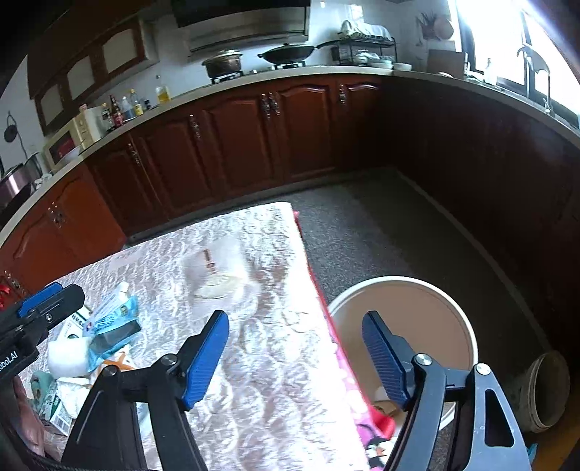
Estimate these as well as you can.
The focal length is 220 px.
Query: Checking: how far is the bag near 218,275 from my camera right now, in centimetres? Use a full sentence.
Result: From where the picture was taken, the bag near 218,275 is about 30.0 cm away.
Query: Is it the pink cloth near 348,380 or the spot at 388,109 that's farther from the camera? Use a full sentence.
Result: Of the pink cloth near 348,380 and the spot at 388,109, the more remote from the camera is the spot at 388,109.
Query: Of the white bucket near 399,281 and the spot at 317,173, which sits deeper in the scene? Use a full sentence.
Result: Given the white bucket near 399,281 and the spot at 317,173, the farther one from the lens is the spot at 317,173.
Query: Less than 54 cm between the lens and the spot at 266,270?
Result: yes
Query: Need the farther of the spot at 183,145 and the spot at 252,237 from the camera. Use a full sentence.
Result: Looking at the spot at 183,145 and the spot at 252,237, the one further back is the spot at 183,145.
Query: Tell me the distance from the viewpoint to the spot at 214,107. Measure in centimetres. Use a full sentence.
Result: The range from the camera to the spot at 214,107 is 95.0 cm.
